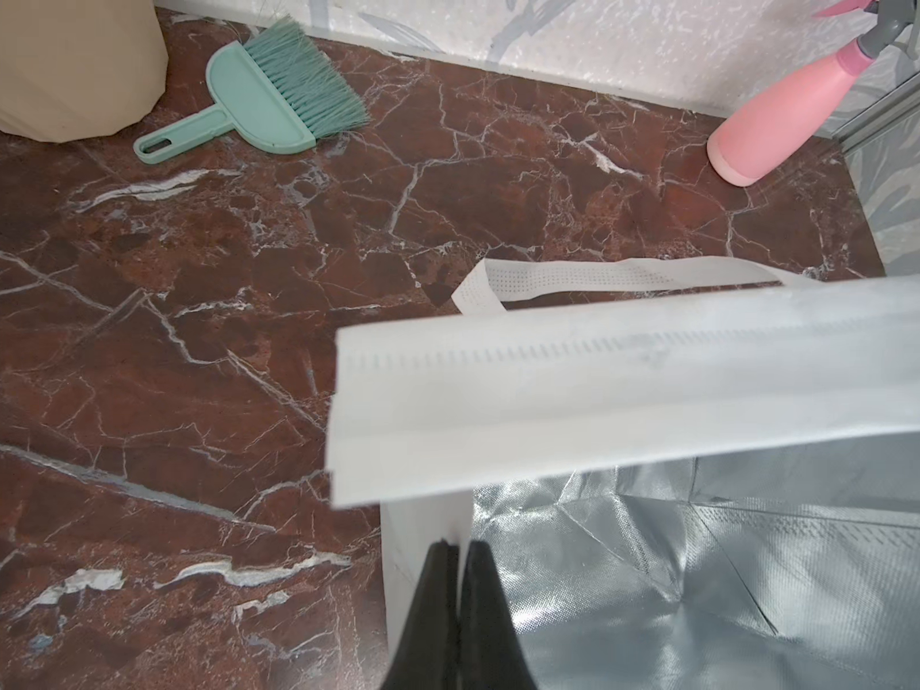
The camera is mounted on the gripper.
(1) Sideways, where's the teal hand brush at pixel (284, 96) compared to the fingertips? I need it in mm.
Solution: 168 mm left
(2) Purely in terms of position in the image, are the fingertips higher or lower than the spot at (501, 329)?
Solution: lower
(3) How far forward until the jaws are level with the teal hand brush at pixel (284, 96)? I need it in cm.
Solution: 36.7 cm
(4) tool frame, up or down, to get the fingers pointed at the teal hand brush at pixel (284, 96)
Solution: up
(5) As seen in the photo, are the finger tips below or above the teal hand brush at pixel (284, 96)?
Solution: below
